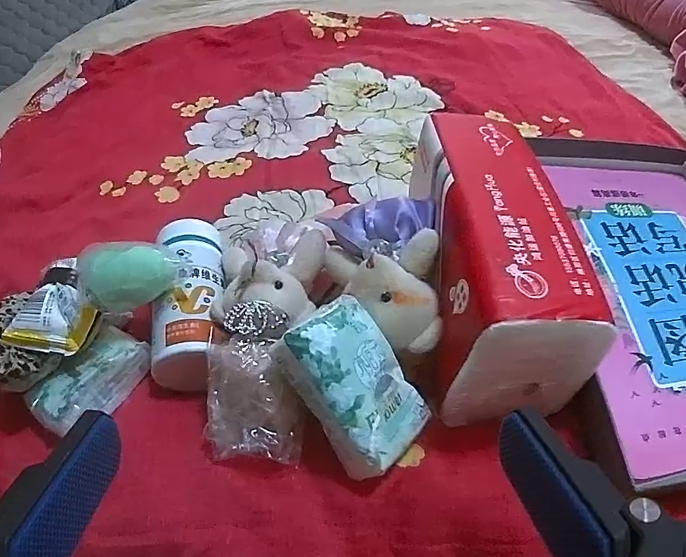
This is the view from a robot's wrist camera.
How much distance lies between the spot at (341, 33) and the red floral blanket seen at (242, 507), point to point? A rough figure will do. 0.64 m
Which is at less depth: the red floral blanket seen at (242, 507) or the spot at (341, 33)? the red floral blanket seen at (242, 507)
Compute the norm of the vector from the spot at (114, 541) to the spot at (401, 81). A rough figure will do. 0.53 m
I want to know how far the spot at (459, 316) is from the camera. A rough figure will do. 0.21 m
